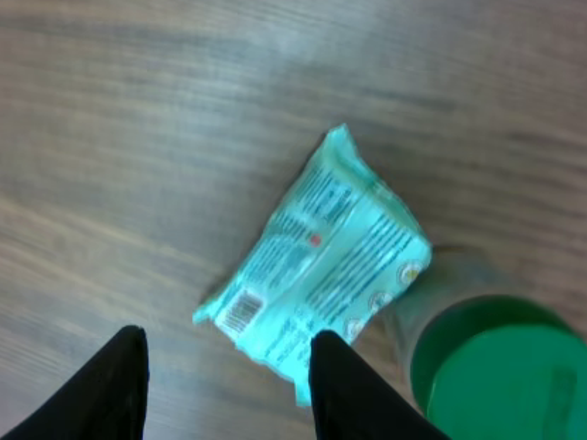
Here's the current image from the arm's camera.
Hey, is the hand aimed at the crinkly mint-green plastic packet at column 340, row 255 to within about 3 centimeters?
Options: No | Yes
No
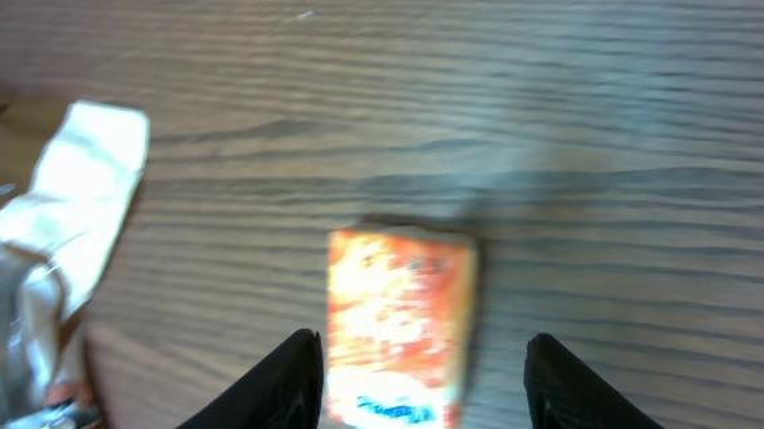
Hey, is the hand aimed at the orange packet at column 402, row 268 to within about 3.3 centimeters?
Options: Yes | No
Yes
